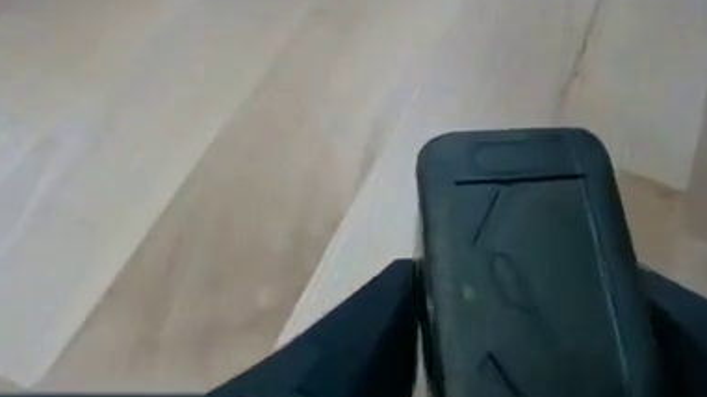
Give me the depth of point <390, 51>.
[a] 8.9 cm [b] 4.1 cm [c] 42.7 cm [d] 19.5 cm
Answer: [d]
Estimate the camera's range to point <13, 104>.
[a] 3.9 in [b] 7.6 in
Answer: [b]
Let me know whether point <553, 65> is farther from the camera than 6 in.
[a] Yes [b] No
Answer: [a]
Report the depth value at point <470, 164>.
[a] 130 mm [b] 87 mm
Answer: [b]
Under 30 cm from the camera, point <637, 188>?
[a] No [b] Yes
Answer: [b]
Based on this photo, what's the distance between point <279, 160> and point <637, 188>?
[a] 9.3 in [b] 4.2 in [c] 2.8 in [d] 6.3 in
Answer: [b]
